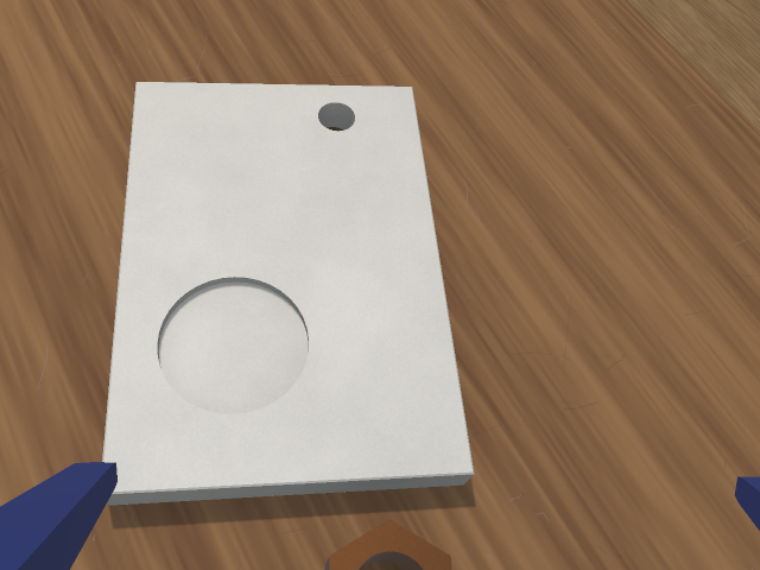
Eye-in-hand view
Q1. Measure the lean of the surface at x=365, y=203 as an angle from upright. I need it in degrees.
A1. 90

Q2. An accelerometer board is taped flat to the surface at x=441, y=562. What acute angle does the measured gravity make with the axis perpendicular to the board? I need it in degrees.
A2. 0

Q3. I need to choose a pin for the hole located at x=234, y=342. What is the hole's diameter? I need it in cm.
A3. 5

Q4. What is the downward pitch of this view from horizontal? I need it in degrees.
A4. 60

